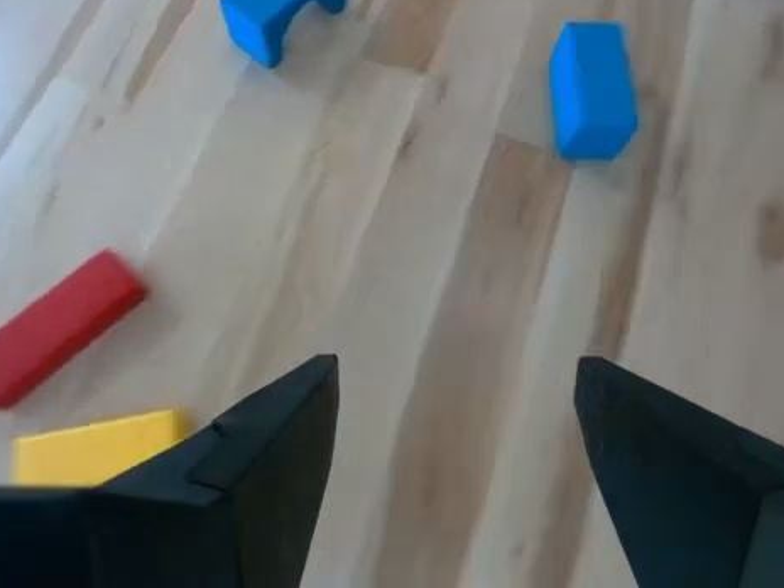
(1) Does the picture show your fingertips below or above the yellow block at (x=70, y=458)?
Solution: The fingertips appear above the yellow block at (x=70, y=458) in the picture.
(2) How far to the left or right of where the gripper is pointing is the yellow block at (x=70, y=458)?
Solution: The off-center distance of the yellow block at (x=70, y=458) from the gripper centerline is 15 centimeters left.
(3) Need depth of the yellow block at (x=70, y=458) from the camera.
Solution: Judging by eye, the yellow block at (x=70, y=458) is 21 centimeters from the camera.
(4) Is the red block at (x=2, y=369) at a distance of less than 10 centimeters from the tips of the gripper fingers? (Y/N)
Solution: N
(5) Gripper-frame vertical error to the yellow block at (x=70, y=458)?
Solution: In gripper coordinates, the vertical correction needed to align with the yellow block at (x=70, y=458) is 8 centimeters down.
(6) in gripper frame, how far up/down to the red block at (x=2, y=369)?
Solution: The up/down offset of the red block at (x=2, y=369) from the tool axis, in the gripper frame, is 5 centimeters down.
